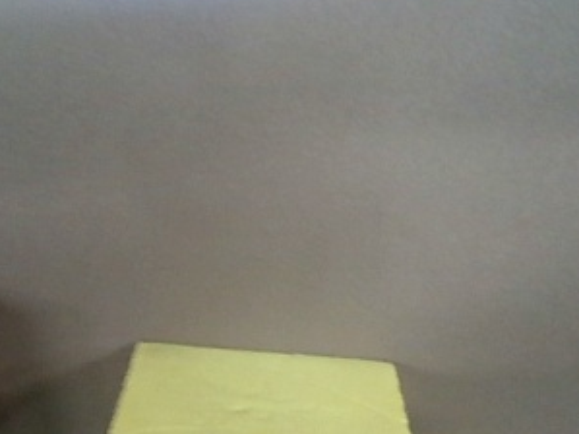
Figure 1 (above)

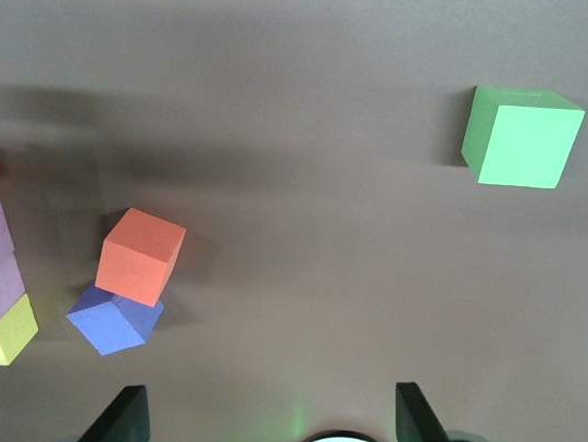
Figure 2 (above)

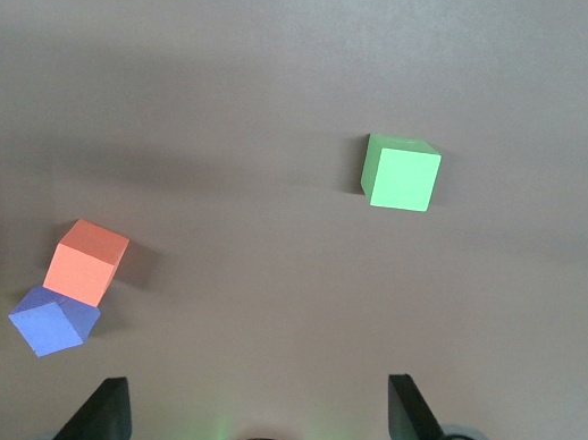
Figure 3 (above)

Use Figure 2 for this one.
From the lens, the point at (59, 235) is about 453 mm away.
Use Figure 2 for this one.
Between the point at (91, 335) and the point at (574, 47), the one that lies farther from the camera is the point at (91, 335).
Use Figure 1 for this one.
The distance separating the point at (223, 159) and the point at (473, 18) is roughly 57 mm.
